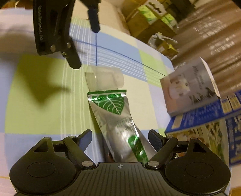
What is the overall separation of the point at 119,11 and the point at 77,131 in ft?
5.388

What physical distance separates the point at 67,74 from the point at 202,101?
354 mm

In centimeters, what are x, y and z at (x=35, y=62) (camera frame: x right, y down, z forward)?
(-14.1, -7.1, 13.9)

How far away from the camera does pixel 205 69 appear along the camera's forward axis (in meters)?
0.264

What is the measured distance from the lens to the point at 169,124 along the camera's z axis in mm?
329

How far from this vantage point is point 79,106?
0.171 m

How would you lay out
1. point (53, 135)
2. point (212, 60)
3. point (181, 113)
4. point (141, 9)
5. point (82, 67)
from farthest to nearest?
point (212, 60)
point (141, 9)
point (181, 113)
point (82, 67)
point (53, 135)

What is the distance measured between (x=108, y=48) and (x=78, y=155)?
27.1 cm

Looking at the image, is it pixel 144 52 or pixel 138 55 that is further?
pixel 144 52

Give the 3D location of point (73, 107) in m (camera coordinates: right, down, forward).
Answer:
(-0.071, 0.005, 0.165)

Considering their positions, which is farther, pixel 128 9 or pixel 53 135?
pixel 128 9

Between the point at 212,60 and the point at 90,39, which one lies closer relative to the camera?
the point at 90,39

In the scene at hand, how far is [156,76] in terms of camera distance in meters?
0.380

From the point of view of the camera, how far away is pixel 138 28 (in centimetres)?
89.6

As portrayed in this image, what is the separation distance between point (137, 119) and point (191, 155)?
0.188 metres

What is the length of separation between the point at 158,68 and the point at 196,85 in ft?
0.582

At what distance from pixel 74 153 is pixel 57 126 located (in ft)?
0.303

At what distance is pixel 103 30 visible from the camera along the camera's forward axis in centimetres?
28.5

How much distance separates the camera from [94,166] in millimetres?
57

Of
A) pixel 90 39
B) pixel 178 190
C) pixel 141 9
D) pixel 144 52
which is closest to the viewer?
pixel 178 190

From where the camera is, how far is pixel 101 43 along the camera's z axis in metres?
0.259

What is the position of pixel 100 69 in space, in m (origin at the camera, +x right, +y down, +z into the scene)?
(-0.040, -0.072, 0.226)

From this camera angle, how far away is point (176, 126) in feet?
0.994
